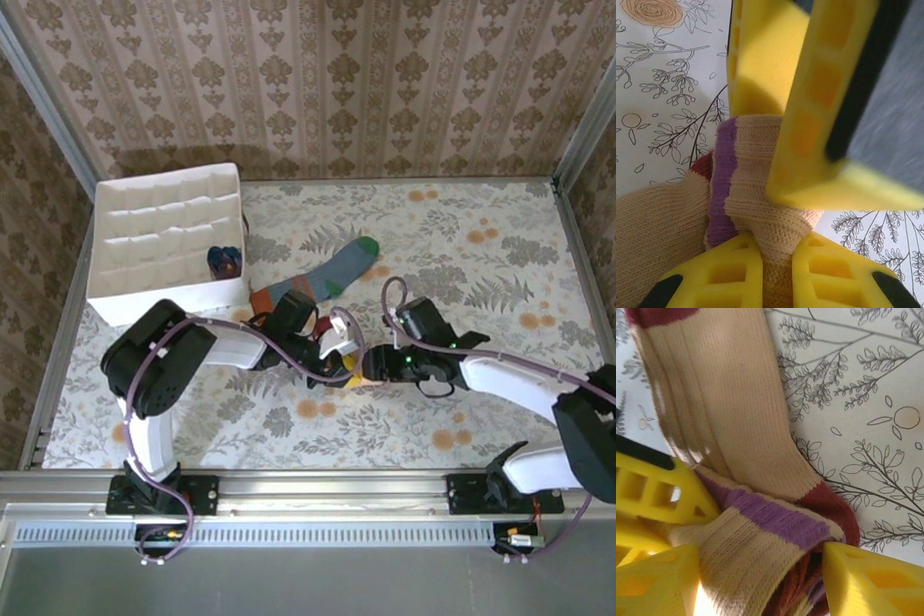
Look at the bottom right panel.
gap fingertips the peach sock at (x=723, y=398) ... 3.1 inches
